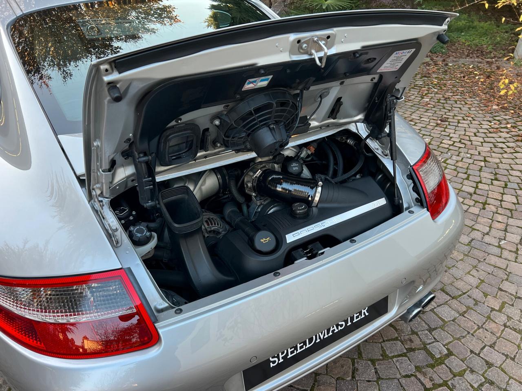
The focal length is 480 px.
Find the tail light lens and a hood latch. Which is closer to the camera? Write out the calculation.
Tail light lens: at (432, 182), depth ≈ 155.9 cm
Hood latch: at (315, 48), depth ≈ 114.8 cm
Compare the depths: 114.8 < 155.9
Closer to the camera: hood latch
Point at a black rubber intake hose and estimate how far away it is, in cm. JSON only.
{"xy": [300, 189], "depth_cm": 155.8}
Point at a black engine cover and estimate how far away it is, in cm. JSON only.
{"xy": [307, 228], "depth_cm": 146.4}
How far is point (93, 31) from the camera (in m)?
1.70
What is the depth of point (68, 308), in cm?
109.0
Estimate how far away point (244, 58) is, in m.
1.11
